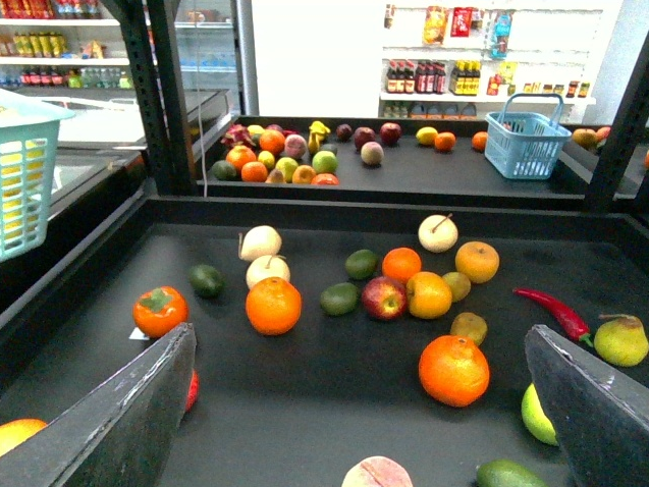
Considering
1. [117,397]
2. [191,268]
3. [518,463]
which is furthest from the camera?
[191,268]

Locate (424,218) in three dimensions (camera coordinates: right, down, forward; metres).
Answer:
(0.253, -0.063, 1.031)

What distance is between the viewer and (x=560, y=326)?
74.5 cm

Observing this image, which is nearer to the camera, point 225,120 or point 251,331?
point 251,331

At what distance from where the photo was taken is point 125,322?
2.467 ft

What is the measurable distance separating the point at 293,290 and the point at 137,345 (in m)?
0.29

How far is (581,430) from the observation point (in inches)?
3.24

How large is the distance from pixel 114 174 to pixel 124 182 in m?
0.05

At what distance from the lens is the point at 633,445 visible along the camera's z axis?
71 millimetres

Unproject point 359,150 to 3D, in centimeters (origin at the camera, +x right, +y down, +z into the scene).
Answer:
(15.0, -40.5, 176.9)

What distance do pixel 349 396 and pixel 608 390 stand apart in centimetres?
57.5

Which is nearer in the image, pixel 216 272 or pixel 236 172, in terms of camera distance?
pixel 216 272

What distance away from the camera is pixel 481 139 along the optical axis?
1794 millimetres

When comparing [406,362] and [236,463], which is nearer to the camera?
[236,463]

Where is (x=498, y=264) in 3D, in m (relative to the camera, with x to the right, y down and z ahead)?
(0.396, 0.048, 0.919)

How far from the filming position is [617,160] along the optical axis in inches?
38.47

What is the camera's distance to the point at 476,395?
572 millimetres

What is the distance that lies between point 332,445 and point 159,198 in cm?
80.2

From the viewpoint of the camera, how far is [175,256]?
0.95 m

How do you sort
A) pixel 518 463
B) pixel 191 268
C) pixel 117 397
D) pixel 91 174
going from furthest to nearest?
1. pixel 91 174
2. pixel 191 268
3. pixel 518 463
4. pixel 117 397

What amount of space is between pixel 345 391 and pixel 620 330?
0.45 m

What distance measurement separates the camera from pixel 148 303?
682mm

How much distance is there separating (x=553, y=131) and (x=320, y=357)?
1365 millimetres
